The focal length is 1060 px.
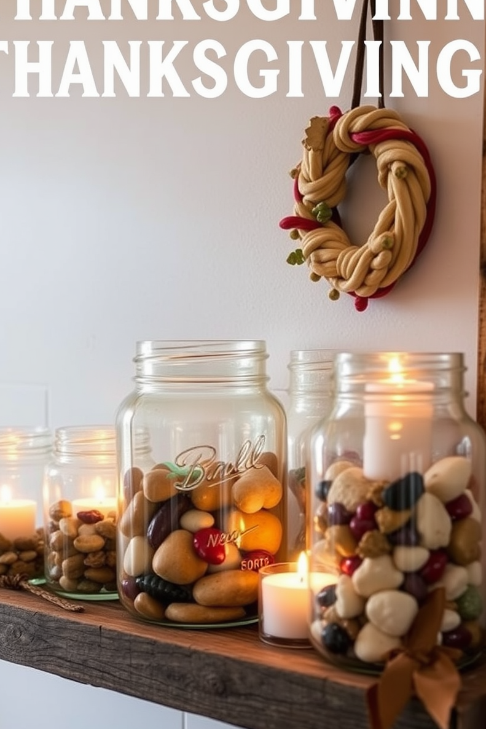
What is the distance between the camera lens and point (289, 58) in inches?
39.8

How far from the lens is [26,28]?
1.23 metres

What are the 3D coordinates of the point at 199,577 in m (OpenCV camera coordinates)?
(-0.04, 0.17, 0.85)

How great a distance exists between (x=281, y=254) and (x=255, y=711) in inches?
17.7

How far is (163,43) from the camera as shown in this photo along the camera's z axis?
1110 mm

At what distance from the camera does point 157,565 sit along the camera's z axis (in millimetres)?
851

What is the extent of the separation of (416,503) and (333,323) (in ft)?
1.01

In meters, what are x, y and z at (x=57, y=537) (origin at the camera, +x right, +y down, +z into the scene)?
(-0.18, 0.16, 0.99)

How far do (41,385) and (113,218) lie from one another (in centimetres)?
22

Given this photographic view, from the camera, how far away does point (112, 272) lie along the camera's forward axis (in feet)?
3.79

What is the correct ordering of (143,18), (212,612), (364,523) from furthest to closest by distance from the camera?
(143,18), (212,612), (364,523)

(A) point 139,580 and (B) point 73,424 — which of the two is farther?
(B) point 73,424

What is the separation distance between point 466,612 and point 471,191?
35 cm

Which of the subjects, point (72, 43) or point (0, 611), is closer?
point (0, 611)

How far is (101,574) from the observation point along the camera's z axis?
0.97m

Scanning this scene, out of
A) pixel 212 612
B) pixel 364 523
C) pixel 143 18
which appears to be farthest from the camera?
pixel 143 18

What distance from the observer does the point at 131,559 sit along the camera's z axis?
0.88 meters

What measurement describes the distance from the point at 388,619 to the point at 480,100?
447mm

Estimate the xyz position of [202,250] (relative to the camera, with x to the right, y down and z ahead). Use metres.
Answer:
(-0.04, -0.12, 1.08)

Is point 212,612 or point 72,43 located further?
point 72,43

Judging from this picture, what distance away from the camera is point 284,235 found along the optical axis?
1.02 metres

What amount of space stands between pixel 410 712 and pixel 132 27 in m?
0.78

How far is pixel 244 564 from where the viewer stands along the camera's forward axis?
864 millimetres
